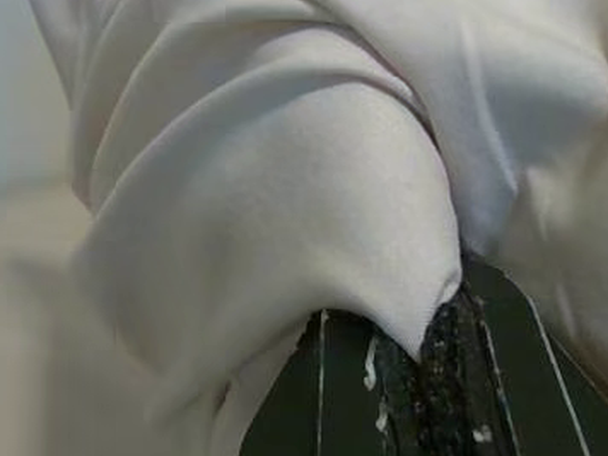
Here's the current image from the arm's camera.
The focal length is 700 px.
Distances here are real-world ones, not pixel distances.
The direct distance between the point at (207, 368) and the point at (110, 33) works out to 11.6 cm.
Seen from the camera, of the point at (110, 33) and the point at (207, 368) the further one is the point at (110, 33).
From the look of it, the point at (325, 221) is 8.4 cm from the camera.
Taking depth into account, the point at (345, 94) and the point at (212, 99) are 2.2 cm apart.
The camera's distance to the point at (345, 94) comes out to 9.4 cm.
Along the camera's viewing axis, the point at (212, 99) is 10.5 cm out.
